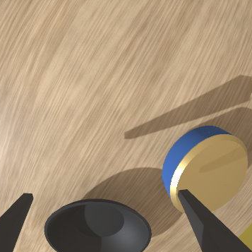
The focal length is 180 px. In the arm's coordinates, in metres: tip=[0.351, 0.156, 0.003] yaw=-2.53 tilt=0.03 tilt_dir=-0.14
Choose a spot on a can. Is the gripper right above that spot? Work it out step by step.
Can: at (205, 167)
Where the gripper would land: (106, 164)
Gap right in the image ≈ 0.081 m
Gap up in the image ≈ 0.011 m
Image right, in the arm's axes = (cos(yaw), sin(yaw)) = (cos(-2.53), sin(-2.53)) = (-0.819, -0.574)
Image up, in the arm's axes = (-sin(yaw), cos(yaw)) = (0.574, -0.819)
Move = gap right × image right + gap up × image up = 0.081 × (-0.819, -0.574) + 0.011 × (0.574, -0.819) = (-0.060, -0.056) m
Target = tip + move = (0.351, 0.156) + (-0.060, -0.056) = (0.291, 0.100) m
Length of the move = √((-0.060)² + (-0.056)²) = 0.082 m
Lined up (within 0.02 m)? 0.082 ≥ 0.02, so no
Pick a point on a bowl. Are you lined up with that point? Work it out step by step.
Bowl: at (97, 231)
Where the gripper would land: (106, 164)
Gap right in the image ≈ -0.010 m
Gap up in the image ≈ -0.092 m
Image right, in the arm's axes = (cos(yaw), sin(yaw)) = (cos(-2.53), sin(-2.53)) = (-0.819, -0.574)
Image up, in the arm's axes = (-sin(yaw), cos(yaw)) = (0.574, -0.819)
Move = gap right × image right + gap up × image up = -0.010 × (-0.819, -0.574) + (-0.092) × (0.574, -0.819) = (-0.045, 0.081) m
Target = tip + move = (0.351, 0.156) + (-0.045, 0.081) = (0.306, 0.237) m
Length of the move = √((-0.045)² + 0.081²) = 0.093 m
Lined up (within 0.02 m)? 0.093 ≥ 0.02, so no
